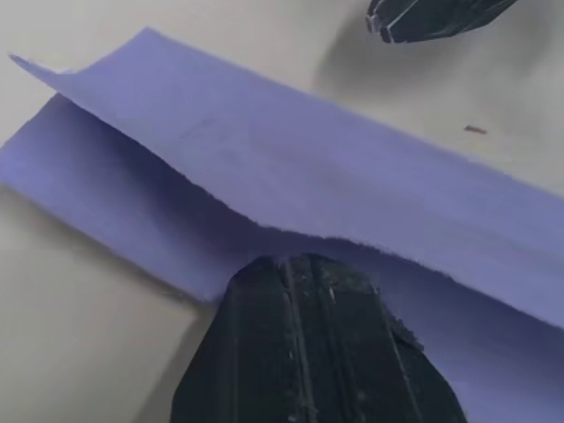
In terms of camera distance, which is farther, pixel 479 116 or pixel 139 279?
pixel 479 116

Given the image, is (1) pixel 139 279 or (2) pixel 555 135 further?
(2) pixel 555 135

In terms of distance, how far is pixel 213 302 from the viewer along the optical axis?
0.089 meters

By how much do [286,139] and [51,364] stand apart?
0.065 m

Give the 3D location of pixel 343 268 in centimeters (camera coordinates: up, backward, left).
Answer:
(-0.9, -8.3, -0.9)

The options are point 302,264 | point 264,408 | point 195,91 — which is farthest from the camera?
point 195,91

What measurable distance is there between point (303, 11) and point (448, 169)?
67 millimetres

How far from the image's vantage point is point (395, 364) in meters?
0.064

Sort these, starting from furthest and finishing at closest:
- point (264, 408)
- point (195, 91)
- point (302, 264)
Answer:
1. point (195, 91)
2. point (302, 264)
3. point (264, 408)

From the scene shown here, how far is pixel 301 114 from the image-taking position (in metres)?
0.131

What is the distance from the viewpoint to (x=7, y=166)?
0.096 meters

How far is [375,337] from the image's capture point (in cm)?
6.6

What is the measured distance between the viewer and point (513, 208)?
0.125 meters

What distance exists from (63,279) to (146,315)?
1.7 centimetres

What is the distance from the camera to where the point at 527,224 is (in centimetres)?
12.0

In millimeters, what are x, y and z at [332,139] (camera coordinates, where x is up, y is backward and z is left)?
(17, -126, -12)

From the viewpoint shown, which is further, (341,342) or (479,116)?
(479,116)

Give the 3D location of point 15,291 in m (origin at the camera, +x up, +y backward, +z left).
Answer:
(-0.014, -0.092, 0.047)

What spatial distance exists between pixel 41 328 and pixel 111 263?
0.053 ft

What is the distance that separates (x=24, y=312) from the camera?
91 mm

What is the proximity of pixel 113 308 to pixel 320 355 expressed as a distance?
4.7 centimetres

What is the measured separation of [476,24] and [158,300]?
0.330ft

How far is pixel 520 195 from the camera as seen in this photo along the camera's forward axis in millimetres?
132
